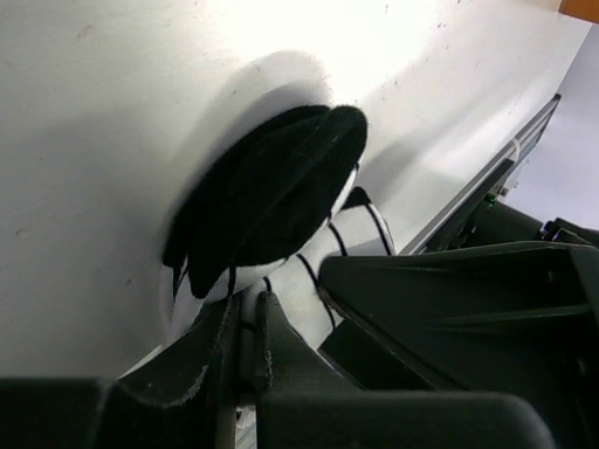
Compute the depth of pixel (311, 295) in camera coordinates.
Answer: approx. 0.162 m
What is the distance between the camera and pixel (396, 276)?
Answer: approx. 0.153 m
Tell me how far into the scene pixel (505, 52) sits, measured from the camera.
Answer: approx. 0.298 m
